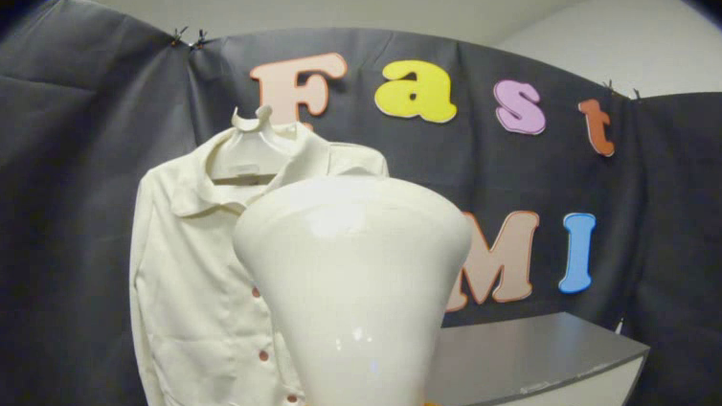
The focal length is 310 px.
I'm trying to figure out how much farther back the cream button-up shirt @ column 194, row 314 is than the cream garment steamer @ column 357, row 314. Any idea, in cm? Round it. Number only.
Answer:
25
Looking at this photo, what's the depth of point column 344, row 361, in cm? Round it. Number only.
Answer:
9
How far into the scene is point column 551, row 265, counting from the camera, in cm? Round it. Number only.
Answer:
75
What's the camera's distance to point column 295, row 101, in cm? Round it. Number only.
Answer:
73
